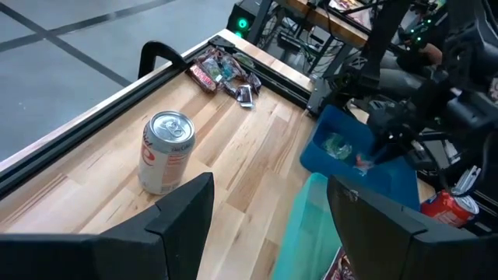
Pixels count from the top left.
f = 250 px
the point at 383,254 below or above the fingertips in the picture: Below.
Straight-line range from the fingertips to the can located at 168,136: 8.9 in.
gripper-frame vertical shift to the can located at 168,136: 1.7 in down.
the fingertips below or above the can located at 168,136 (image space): Below.
